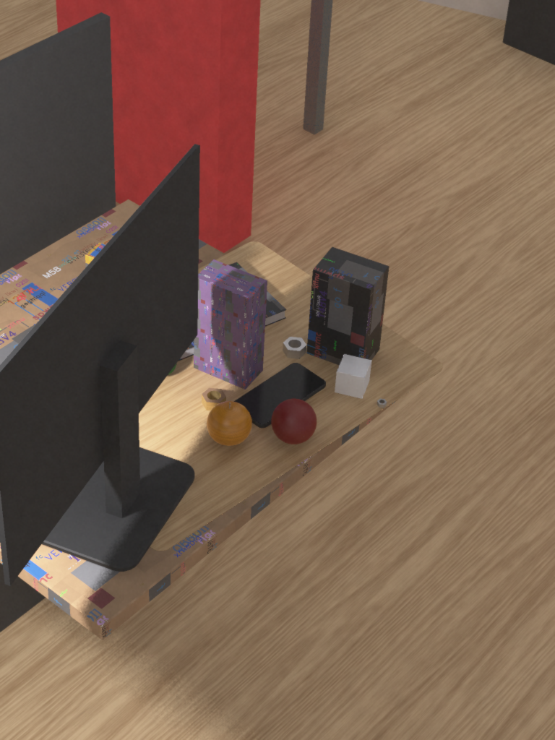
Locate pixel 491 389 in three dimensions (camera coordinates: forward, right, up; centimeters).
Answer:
(374.0, 52.2, -4.7)

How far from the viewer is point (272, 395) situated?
2312 mm

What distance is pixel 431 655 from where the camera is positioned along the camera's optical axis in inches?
122.76

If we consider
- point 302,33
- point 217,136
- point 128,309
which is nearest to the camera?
point 128,309

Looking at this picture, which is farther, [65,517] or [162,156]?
[162,156]

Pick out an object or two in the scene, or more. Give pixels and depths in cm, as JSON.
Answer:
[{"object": "nut", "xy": [212, 395], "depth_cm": 230.8}]

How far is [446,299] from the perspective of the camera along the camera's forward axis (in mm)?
3997

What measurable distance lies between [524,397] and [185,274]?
175.9 cm

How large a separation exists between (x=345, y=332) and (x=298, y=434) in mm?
211

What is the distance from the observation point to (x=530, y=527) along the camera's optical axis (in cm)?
339.7

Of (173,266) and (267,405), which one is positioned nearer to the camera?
(173,266)

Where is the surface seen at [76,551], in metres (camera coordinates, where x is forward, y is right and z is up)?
(2.058, -0.269, -0.244)

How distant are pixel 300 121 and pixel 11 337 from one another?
2.373 metres

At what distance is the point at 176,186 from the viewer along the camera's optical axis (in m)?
2.004

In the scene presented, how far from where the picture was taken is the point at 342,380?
2315 millimetres

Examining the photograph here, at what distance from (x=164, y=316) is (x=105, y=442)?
0.661ft

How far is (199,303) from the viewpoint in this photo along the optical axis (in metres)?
2.274

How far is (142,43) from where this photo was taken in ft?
12.623
